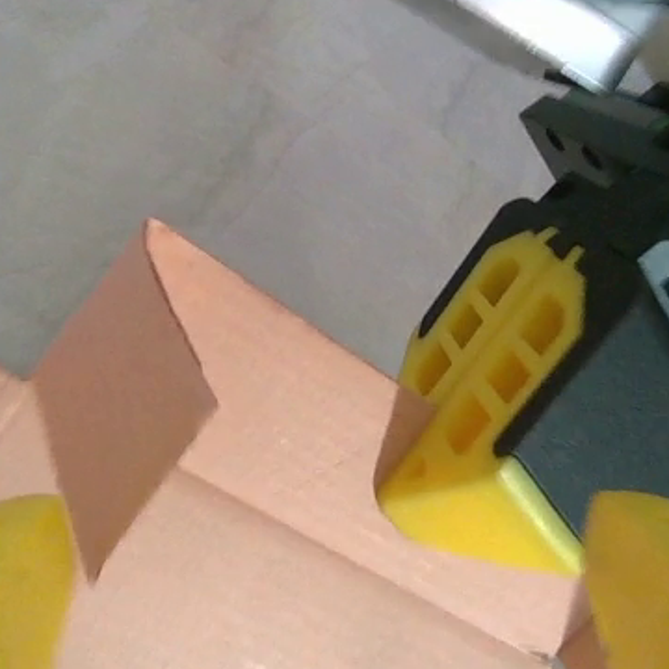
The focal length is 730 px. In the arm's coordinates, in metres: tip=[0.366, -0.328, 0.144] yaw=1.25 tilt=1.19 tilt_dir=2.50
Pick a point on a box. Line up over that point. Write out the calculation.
Box: pixel (244, 543)
Where the gripper would land: (116, 609)
Gap right in the picture ≈ 0.019 m
Gap up in the picture ≈ 0.013 m
Picture right, in the arm's axes = (cos(yaw), sin(yaw)) = (cos(1.25), sin(1.25)) = (0.315, 0.949)
Picture up, in the arm's axes = (-sin(yaw), cos(yaw)) = (-0.949, 0.315)
Move = gap right × picture right + gap up × picture up = 0.019 × (0.315, 0.949) + 0.013 × (-0.949, 0.315) = (-0.006, 0.022) m
New position = tip + move = (0.366, -0.328) + (-0.006, 0.022) = (0.360, -0.306) m
Distance to move = √((-0.006)² + 0.022²) = 0.023 m
Already lined up (within 0.02 m)? 0.023 ≥ 0.02, so no
